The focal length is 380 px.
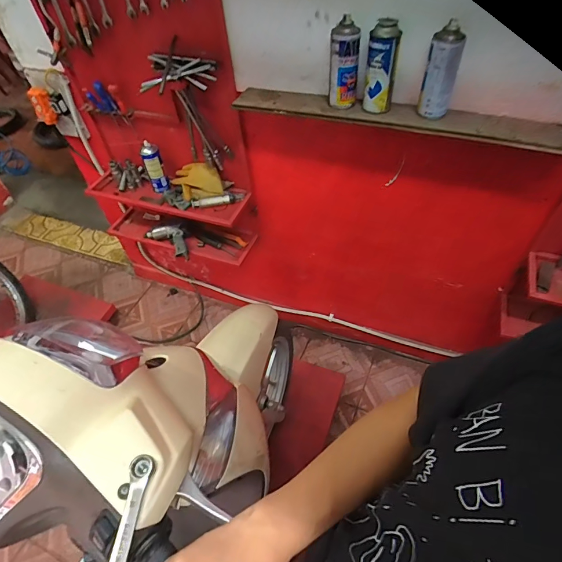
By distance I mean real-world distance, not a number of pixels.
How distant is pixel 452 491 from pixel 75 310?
186.3cm

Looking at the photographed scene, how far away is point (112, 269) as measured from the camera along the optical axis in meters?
2.128

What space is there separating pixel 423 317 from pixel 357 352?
353mm

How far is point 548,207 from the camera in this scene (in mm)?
947

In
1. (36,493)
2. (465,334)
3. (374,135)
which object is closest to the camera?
(36,493)

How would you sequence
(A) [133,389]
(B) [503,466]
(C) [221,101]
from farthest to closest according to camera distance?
(C) [221,101], (A) [133,389], (B) [503,466]

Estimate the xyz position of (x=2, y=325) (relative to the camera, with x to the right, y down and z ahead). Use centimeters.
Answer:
(-120.0, 19.3, 164.5)

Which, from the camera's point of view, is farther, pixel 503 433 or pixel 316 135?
pixel 316 135

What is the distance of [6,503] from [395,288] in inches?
49.89

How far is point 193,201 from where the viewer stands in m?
1.267

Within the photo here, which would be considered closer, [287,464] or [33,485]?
[33,485]

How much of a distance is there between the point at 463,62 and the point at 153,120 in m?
0.898

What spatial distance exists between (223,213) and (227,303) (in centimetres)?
73.1

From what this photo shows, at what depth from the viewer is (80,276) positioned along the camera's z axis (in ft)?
6.963

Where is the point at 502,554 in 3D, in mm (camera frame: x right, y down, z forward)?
(128, 158, 221)

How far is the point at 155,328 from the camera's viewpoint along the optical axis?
1.831 meters

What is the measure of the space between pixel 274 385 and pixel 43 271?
1582 mm

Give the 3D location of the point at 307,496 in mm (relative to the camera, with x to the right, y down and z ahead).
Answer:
(26, 211, 374)

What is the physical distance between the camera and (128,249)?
6.249 ft

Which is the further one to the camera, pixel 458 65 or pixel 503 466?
pixel 458 65

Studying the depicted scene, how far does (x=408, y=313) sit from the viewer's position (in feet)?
4.856

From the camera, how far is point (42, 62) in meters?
1.188

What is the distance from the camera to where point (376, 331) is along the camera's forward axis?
1.622 meters
